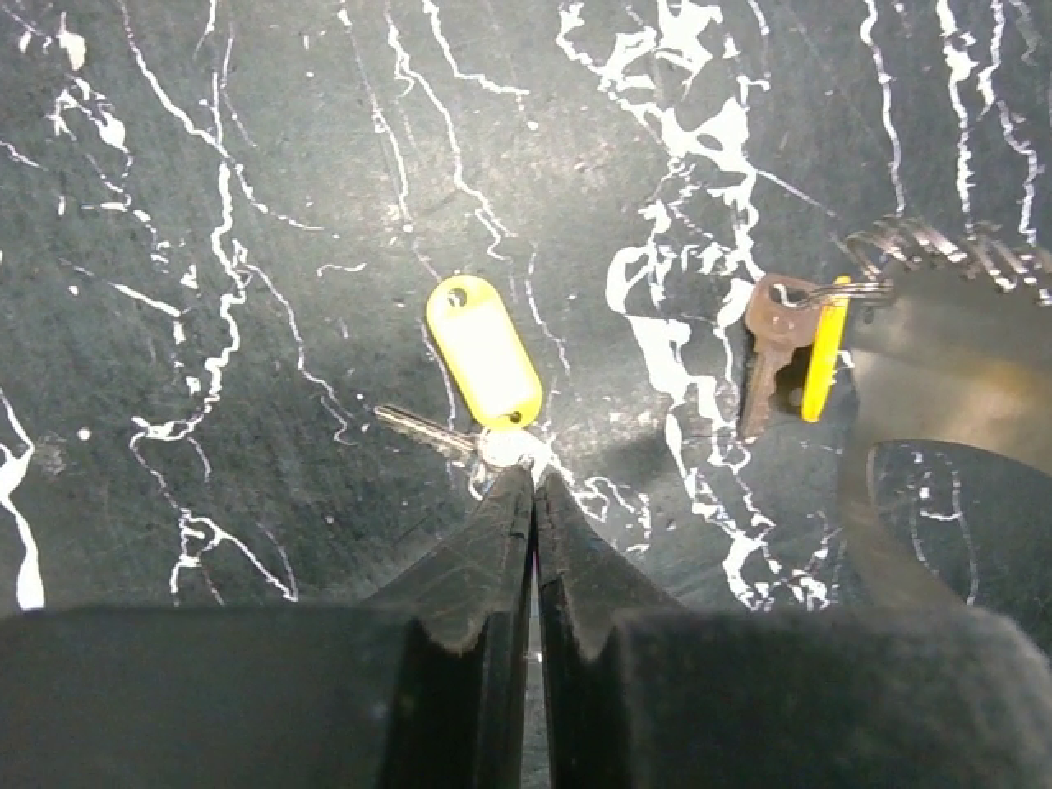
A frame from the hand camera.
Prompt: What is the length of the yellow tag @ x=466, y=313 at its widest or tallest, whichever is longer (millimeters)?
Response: ~48 mm.

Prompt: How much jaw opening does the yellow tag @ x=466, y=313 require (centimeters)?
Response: ~2.2 cm.

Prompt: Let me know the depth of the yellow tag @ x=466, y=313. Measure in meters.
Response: ~0.206 m.

